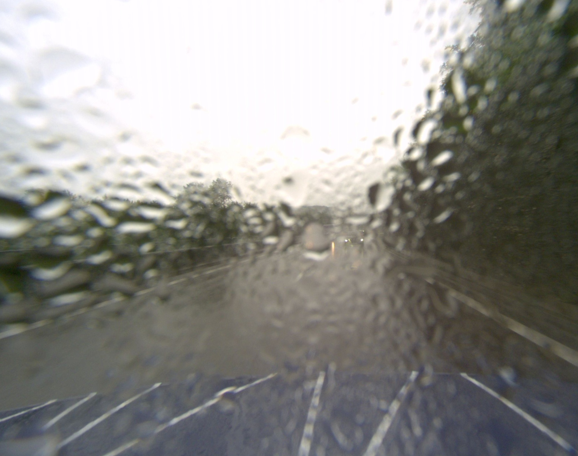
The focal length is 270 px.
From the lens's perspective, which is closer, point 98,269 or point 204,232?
point 98,269

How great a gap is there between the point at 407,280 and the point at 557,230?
4.08 m

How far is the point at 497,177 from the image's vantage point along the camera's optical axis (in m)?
7.57

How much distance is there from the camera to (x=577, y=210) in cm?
446

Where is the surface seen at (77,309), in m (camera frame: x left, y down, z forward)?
(4.81, 1.90, 7.00)

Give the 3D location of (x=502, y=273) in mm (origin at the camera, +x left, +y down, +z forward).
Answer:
(-5358, 1136, 6240)

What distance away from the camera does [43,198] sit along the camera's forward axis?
80.9 feet

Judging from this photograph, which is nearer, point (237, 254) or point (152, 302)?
point (152, 302)

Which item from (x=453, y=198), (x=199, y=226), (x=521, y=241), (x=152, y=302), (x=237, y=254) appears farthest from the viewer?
(x=199, y=226)

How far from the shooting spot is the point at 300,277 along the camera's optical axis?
9924 mm

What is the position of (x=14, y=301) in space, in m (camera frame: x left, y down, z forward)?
(5.80, 1.58, 6.66)

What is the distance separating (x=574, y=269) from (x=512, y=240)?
2076 mm

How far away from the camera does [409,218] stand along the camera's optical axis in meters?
18.2

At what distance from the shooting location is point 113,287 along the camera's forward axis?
351 inches

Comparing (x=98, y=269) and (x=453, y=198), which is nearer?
(x=98, y=269)

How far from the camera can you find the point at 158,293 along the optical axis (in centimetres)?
852

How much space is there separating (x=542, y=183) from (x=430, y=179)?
10115 millimetres

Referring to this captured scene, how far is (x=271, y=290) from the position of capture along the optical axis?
7.97 meters

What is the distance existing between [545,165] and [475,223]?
9.84 ft

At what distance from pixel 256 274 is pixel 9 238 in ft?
35.7

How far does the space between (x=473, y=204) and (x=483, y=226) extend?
53.4 inches

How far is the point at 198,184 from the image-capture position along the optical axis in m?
30.5

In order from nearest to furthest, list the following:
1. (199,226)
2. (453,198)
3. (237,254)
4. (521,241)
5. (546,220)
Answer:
(546,220)
(521,241)
(453,198)
(237,254)
(199,226)
